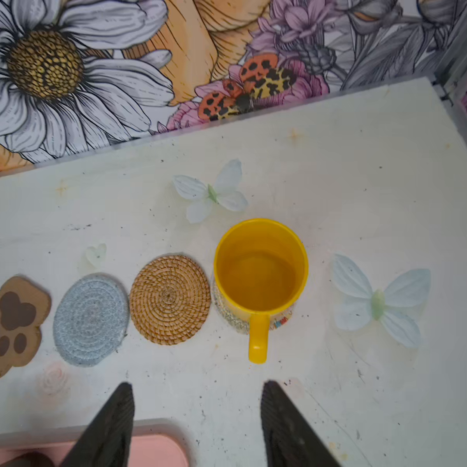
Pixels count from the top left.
Prompt: Please report the distance between the fingertips and the yellow mug.
Response: 0.204 metres

